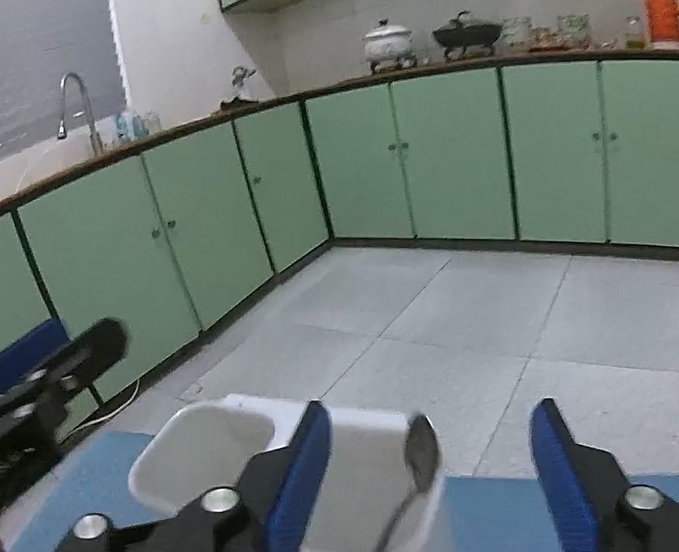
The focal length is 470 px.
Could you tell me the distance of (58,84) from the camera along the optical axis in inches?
62.23

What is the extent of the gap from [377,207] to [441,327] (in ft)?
2.70

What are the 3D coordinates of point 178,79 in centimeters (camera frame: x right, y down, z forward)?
(-83.9, -95.8, 207.2)

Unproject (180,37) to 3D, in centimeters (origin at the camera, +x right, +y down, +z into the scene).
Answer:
(-85.7, -118.6, 203.8)

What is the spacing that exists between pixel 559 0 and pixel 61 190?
81.87 inches

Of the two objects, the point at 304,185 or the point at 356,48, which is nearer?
the point at 304,185

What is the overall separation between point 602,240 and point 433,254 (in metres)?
0.71

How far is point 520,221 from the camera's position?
67.02 inches

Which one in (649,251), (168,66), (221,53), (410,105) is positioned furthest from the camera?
(221,53)

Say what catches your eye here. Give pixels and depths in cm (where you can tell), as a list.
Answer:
- spoon (421, 477): 16.3 cm
- holder (370, 524)

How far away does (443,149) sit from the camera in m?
1.76

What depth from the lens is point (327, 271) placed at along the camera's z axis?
6.758 ft

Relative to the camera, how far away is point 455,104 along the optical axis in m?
1.64

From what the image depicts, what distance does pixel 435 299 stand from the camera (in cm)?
158.2

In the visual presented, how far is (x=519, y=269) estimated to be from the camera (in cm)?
162.3

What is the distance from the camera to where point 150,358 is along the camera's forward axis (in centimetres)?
150.6

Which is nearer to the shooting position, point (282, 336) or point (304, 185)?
point (282, 336)

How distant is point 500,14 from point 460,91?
639 millimetres
